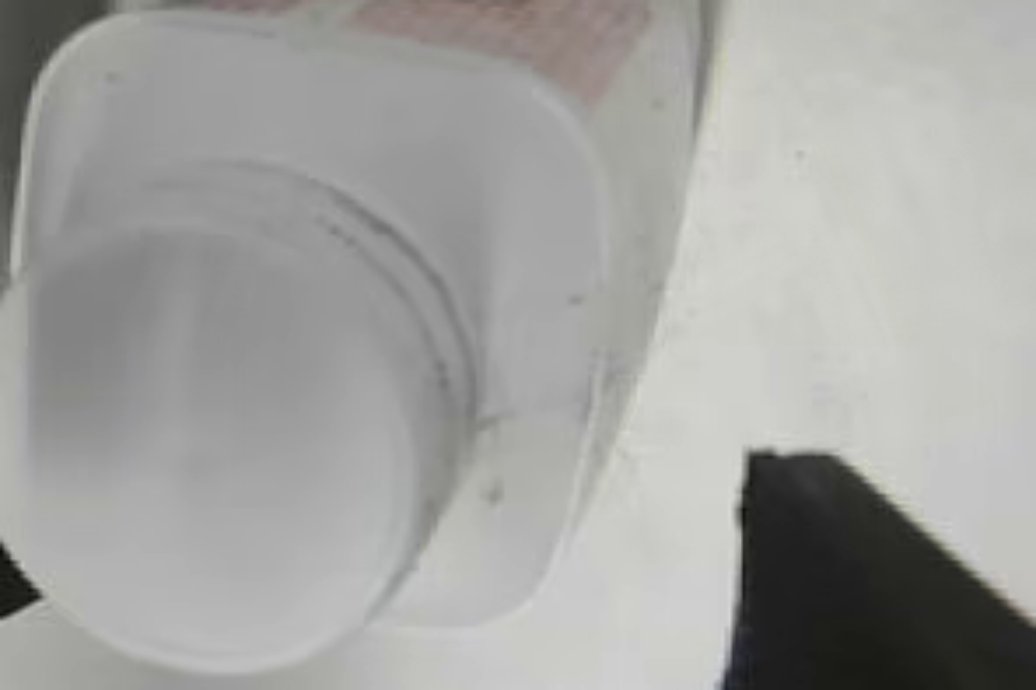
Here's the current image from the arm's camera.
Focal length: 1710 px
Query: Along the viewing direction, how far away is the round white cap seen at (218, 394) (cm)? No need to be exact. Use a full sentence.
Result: From where the picture was taken, the round white cap seen at (218, 394) is about 13 centimeters away.
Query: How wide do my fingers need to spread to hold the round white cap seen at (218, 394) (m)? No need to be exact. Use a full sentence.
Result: The width across the round white cap seen at (218, 394) works out to 0.04 meters.
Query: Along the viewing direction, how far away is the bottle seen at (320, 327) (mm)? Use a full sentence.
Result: From where the picture was taken, the bottle seen at (320, 327) is about 128 millimeters away.
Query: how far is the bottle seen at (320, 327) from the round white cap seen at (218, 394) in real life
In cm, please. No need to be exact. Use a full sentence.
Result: The estimated distance from the bottle seen at (320, 327) to the round white cap seen at (218, 394) is 1 centimeter.
